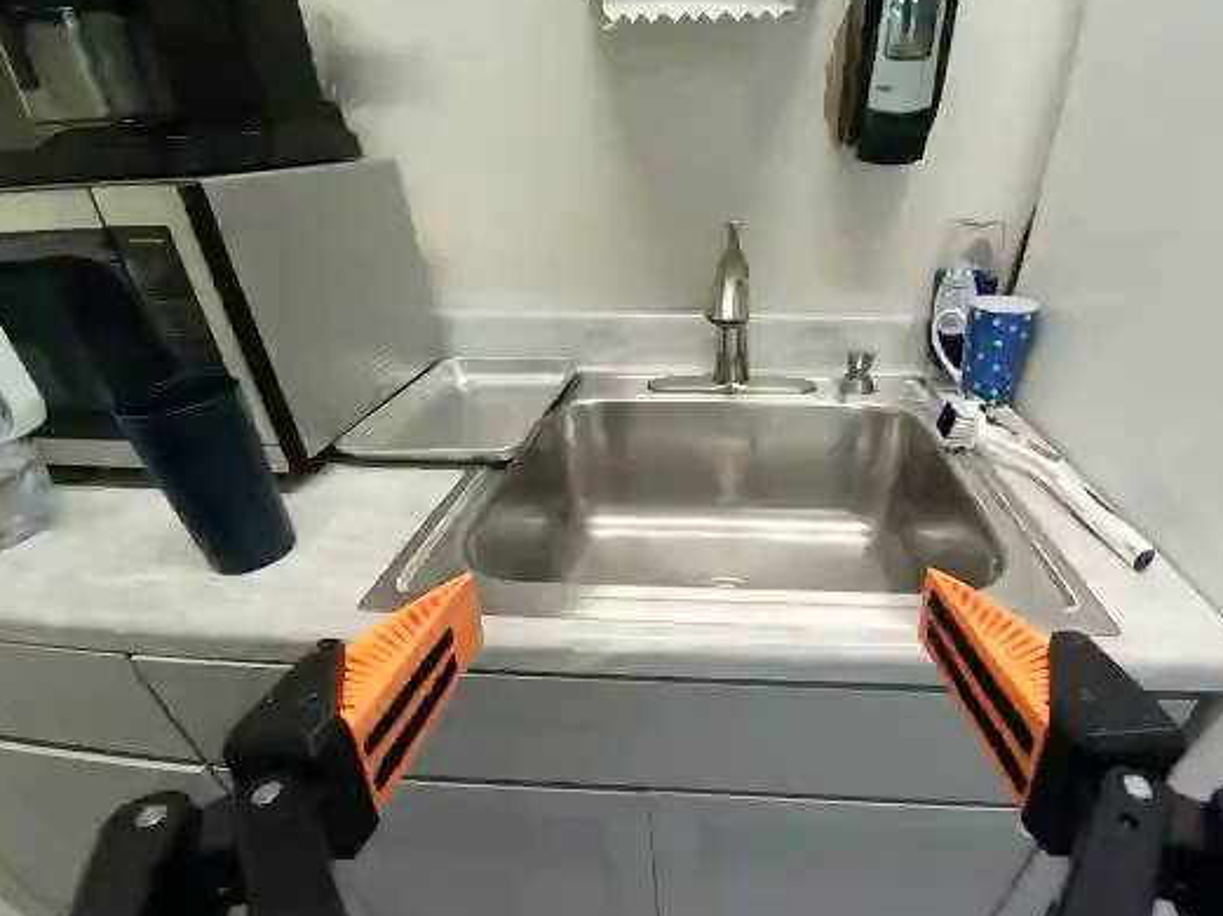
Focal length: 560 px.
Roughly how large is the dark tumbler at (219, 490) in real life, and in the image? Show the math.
Actual span ≈ 17.4 cm
Edge pixels: (168, 386), (258, 567)
Span in pixels = √((258 − 168)² + (567 − 386)²) = 202 px
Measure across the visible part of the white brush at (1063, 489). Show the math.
Actual span ≈ 26.6 cm
Edge pixels: (942, 409), (1153, 548)
Span in pixels = √((1153 − 942)² + (548 − 409)²) = 253 px
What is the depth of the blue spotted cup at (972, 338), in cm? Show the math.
Actual span ≈ 13.7 cm
Edge pixels: (932, 325), (1025, 356)
Span in pixels = √((1025 − 932)² + (356 − 325)²) = 98 px
Distance from the camera = focal length × actual span / span in pixels = 560 × 13.7 / 98 = 78.3 cm
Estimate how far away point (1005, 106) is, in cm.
74.3
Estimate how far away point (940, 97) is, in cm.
68.5
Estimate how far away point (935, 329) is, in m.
0.83
